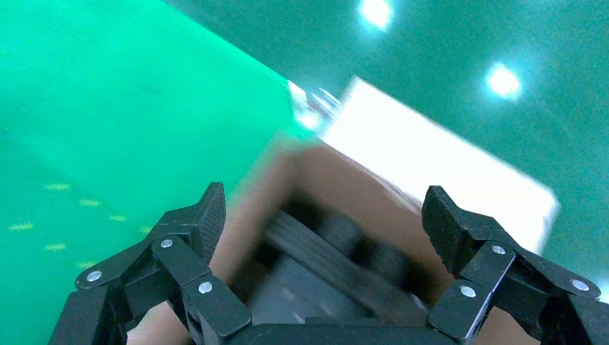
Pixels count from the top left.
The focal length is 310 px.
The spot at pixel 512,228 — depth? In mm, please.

Around 466 millimeters.

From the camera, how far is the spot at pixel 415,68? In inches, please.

Around 20.4 inches.

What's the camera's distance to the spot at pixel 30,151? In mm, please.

Around 490 millimeters.

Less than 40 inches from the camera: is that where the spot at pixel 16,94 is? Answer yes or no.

Yes.

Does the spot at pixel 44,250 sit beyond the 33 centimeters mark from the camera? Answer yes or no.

Yes.

